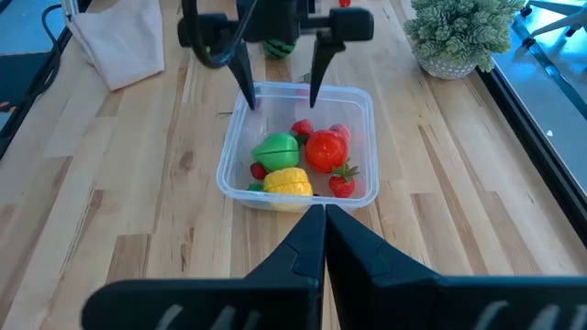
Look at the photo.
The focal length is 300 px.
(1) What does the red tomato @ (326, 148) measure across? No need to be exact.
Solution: ~51 millimetres
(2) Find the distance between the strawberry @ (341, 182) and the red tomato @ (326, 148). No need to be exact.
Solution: ~46 millimetres
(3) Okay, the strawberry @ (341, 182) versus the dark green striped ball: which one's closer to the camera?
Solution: The strawberry
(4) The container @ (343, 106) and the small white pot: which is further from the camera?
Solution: The small white pot
